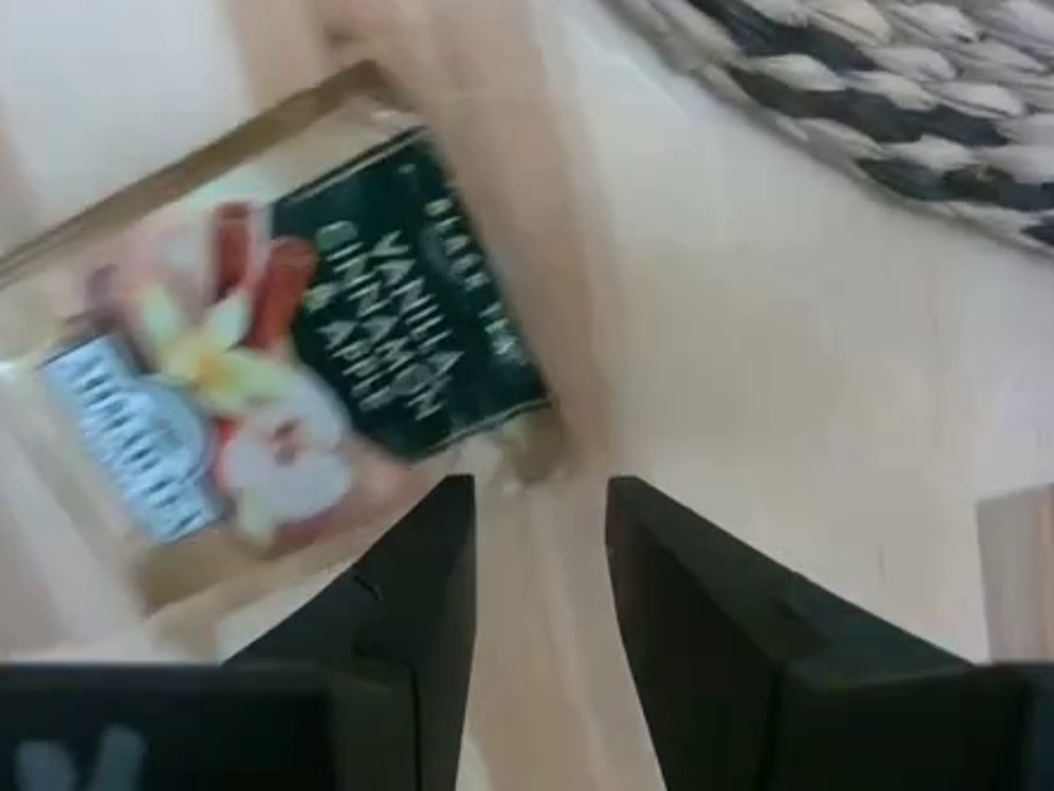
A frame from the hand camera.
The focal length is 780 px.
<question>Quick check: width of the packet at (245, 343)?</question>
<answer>7.9 centimeters</answer>
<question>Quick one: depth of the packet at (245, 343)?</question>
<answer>11.6 centimeters</answer>
